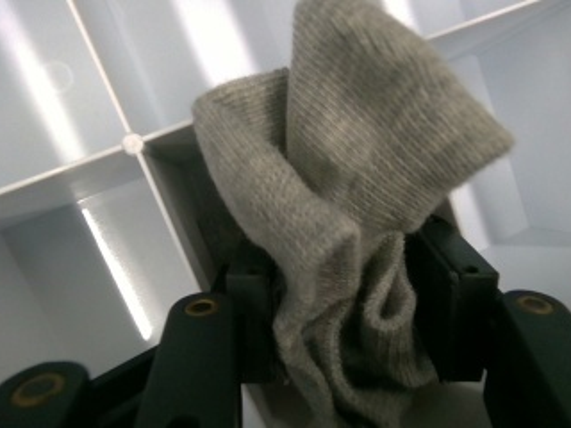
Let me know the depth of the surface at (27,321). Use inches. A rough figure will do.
About 5in.
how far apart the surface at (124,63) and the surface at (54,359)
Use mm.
About 101mm apart.
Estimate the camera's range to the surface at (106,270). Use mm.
The surface at (106,270) sits about 133mm away.
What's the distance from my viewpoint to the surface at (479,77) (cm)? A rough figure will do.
It's roughly 15cm from the lens.
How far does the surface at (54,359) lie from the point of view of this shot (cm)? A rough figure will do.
Close to 13cm.
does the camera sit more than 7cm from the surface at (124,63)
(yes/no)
Yes
